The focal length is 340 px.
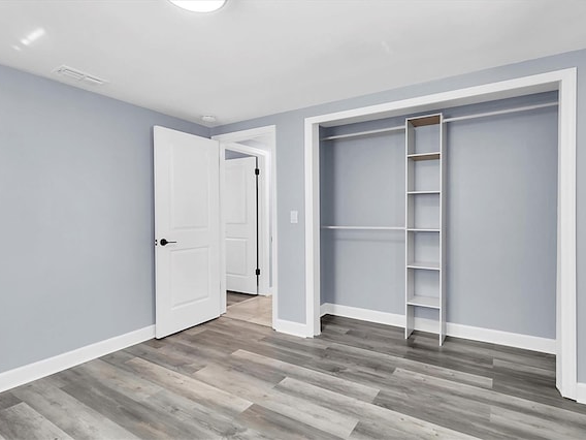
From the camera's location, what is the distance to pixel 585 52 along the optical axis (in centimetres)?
234

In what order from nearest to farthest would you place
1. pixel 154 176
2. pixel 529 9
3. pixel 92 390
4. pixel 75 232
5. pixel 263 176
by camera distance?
1. pixel 529 9
2. pixel 92 390
3. pixel 75 232
4. pixel 154 176
5. pixel 263 176

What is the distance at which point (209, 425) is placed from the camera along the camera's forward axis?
2135 mm

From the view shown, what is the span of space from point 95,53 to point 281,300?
2772 millimetres

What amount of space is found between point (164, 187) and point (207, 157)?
71 cm

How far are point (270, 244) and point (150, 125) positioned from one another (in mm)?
2605

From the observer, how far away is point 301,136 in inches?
143

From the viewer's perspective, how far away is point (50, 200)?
289 centimetres

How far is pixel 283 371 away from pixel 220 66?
97.0 inches

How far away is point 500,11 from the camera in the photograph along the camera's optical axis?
76.4 inches

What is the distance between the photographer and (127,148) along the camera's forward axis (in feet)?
11.3

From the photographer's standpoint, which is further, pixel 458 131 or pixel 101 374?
pixel 458 131

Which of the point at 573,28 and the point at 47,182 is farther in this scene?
the point at 47,182

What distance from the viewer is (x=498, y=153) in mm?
3245

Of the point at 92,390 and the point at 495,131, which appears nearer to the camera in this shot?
the point at 92,390

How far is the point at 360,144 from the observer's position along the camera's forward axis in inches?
160

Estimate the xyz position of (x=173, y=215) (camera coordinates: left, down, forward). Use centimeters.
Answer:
(127, -5, 372)

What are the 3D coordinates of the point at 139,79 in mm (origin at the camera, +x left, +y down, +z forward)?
(1259, -1159, 2858)

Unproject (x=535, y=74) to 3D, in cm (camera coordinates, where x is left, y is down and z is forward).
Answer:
(-179, -107, 251)

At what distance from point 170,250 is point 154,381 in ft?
4.54

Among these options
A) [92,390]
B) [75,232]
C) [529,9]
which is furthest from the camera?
[75,232]

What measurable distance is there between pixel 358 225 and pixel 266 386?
7.16ft

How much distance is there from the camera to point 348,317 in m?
4.21
